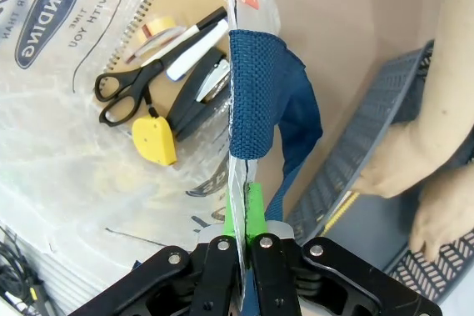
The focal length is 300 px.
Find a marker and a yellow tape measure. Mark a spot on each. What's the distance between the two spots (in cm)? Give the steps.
Marker: at (197, 46), depth ≈ 33.9 cm
Yellow tape measure: at (156, 140), depth ≈ 35.3 cm
Difference in the image plane ≈ 12.0 cm
Depth difference = 35.3 − 33.9 = 1.4 cm
Straight-line distance = √(difference in the image plane² + depth difference²) = √(12.0² + 1.4²) = 12.1 cm
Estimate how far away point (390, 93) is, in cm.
25.8
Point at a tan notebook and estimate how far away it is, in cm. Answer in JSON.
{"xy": [170, 3], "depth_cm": 36.9}
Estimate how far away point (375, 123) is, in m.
0.26
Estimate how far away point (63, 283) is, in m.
0.67
